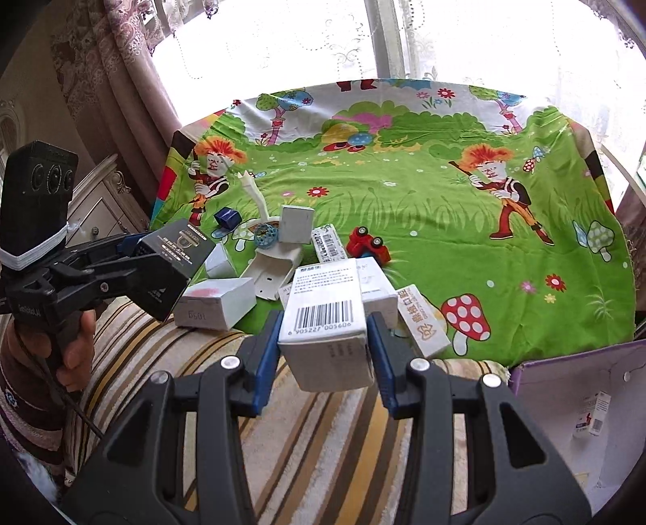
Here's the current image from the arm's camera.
- So how far away from us is pixel (336, 418) in this picture? Reply in plain English.
- The depth is 131 mm.
- So how far away from us is pixel (233, 57) in this picture? Reply in plain English.
- The depth is 548 mm.
- So how far away from us is pixel (189, 139) in this picture? Reply in plain English.
- The depth is 466 mm.
- So how far away from us is pixel (281, 328) in this picture? Reply in plain English.
- The depth is 109 mm.
- So how far away from us is pixel (385, 295) in this picture? Reply in plain English.
- The depth is 199 mm.
- So how far away from us is pixel (437, 164) in this picture? Reply in plain English.
- The depth is 426 mm.
